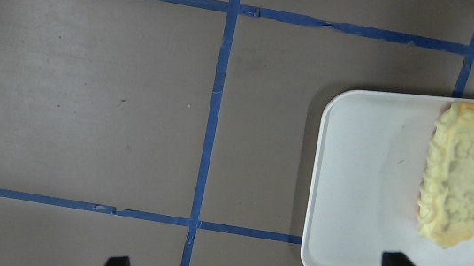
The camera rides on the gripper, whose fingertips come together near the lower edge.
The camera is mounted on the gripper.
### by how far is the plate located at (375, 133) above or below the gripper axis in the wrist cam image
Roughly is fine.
The up/down offset of the plate located at (375, 133) from the tool axis, in the gripper frame, is 0.01 m up.

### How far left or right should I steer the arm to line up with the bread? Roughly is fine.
For the fingers to line up with the bread, the hand should shift 0.22 m right.

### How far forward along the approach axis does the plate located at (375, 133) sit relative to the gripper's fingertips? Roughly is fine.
Along the tool axis, the plate located at (375, 133) sits beyond the tool tip by 0.27 m.

